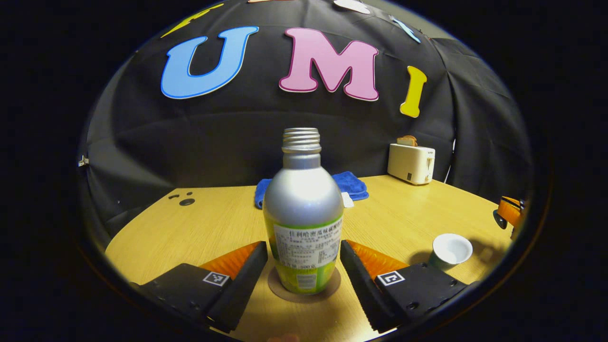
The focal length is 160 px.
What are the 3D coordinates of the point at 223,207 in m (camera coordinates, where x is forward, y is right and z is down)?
(0.346, -0.217, 0.099)

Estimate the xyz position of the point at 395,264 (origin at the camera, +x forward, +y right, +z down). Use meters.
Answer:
(0.081, 0.067, 0.078)

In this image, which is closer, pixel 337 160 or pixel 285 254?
pixel 285 254

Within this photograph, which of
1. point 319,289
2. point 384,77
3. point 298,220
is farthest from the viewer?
point 384,77

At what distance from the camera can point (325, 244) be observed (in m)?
0.096

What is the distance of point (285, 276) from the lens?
11.1 cm

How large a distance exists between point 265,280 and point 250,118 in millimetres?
431

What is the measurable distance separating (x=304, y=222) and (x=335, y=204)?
2.4 centimetres

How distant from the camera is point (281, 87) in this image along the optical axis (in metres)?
0.366

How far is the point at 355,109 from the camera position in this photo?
456 millimetres

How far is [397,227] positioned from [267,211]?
0.281 m

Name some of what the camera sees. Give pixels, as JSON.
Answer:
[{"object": "round brown coaster", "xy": [280, 290]}, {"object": "silver water bottle", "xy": [303, 199]}]

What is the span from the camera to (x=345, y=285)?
140 mm

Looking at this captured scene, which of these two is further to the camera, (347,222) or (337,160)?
(337,160)

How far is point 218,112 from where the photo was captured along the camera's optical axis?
0.359m

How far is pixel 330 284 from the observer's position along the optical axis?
5.47 inches

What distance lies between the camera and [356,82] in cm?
39.9

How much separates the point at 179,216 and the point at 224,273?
34.8 centimetres
